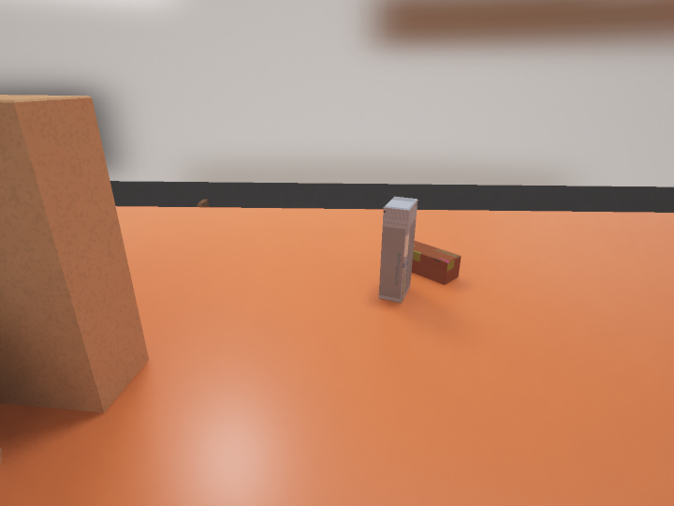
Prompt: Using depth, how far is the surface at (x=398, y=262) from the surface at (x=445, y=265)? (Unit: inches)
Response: 2.1 inches.

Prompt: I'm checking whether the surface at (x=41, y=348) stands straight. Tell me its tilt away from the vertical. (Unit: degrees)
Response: 0°.

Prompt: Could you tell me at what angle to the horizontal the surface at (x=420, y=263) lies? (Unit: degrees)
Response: 90°.

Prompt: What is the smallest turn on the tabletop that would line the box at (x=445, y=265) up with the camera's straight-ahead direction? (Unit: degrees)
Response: 44°.

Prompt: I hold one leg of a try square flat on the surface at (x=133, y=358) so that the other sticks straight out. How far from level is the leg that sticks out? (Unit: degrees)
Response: 0°.

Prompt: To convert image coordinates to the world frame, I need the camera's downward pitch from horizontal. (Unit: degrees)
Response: 23°.

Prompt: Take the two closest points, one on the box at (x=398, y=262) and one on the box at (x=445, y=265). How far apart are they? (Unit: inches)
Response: 0.9 inches.

